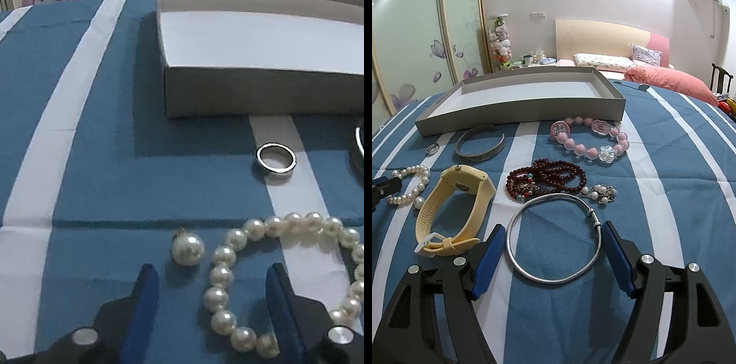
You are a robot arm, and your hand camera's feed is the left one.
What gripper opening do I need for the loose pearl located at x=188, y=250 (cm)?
approximately 1.3 centimeters
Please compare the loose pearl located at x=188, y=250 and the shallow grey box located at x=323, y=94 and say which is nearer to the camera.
the loose pearl
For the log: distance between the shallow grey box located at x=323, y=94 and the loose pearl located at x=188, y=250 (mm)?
approximately 127 millimeters
